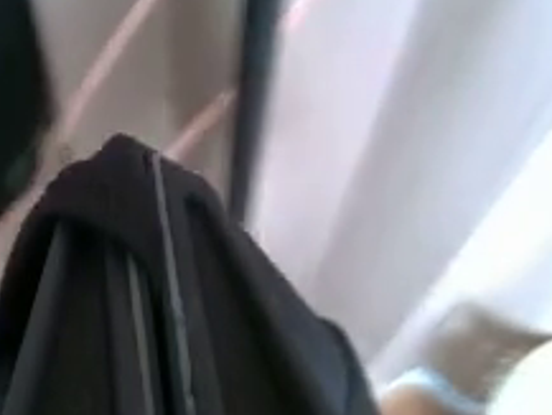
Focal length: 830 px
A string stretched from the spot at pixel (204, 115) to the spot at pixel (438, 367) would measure seventy-two centimetres.
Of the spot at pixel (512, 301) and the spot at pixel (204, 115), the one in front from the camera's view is the spot at pixel (204, 115).
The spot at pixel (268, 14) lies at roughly forty centimetres from the camera.
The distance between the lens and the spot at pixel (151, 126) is eighty-seven centimetres.
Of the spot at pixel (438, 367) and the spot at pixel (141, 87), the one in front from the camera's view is the spot at pixel (141, 87).
